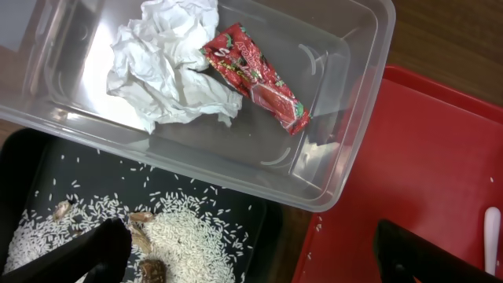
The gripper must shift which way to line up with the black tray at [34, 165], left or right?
Left
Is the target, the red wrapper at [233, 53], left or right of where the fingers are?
Left
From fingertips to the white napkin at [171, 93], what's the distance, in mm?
184 millimetres
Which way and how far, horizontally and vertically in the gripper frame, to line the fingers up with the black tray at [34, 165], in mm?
Left 223 millimetres and down 63 millimetres
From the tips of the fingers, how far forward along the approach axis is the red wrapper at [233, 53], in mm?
215 millimetres
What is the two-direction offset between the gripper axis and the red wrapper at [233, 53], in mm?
Left 20 millimetres and up 37 millimetres
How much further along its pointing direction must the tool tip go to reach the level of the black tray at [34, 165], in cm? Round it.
15 centimetres
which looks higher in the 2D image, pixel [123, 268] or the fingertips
The fingertips
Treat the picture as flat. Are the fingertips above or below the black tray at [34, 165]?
Below
